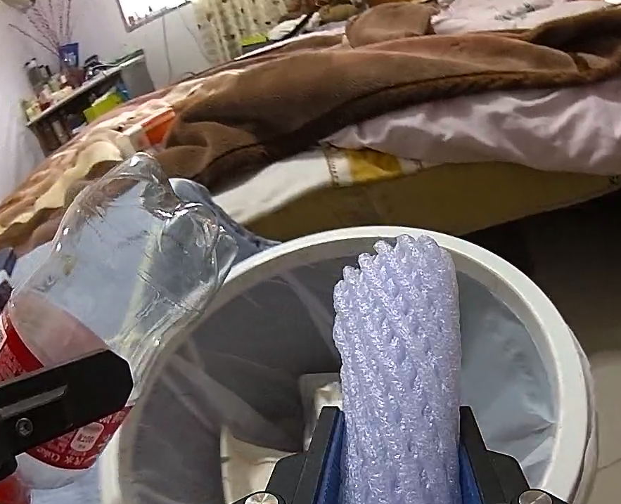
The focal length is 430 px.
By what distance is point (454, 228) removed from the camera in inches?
26.89

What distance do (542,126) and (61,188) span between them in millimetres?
976

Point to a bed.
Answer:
(436,80)

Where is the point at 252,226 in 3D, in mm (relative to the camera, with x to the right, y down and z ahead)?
(-88, -39, 658)

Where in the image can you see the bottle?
[118,268]

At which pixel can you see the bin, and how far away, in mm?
(548,339), 164 mm

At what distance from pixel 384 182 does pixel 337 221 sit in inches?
3.67

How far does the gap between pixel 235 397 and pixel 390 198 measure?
17.50 inches

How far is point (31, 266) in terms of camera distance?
489 millimetres

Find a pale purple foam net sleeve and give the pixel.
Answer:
(400, 410)

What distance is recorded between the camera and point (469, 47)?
0.648m

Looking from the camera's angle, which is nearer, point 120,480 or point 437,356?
point 437,356

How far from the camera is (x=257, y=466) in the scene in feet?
0.856

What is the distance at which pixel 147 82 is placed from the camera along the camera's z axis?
2.482 meters

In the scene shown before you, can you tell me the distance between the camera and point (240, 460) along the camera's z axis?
25.5 centimetres

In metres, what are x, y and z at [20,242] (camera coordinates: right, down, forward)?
(-0.637, -0.045, 0.790)

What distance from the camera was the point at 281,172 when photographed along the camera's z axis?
695 millimetres

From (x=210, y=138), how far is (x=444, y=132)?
39.4 centimetres

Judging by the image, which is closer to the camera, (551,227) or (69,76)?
(551,227)

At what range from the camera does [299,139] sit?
0.717 metres

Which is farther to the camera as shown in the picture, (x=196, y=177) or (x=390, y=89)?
(x=196, y=177)
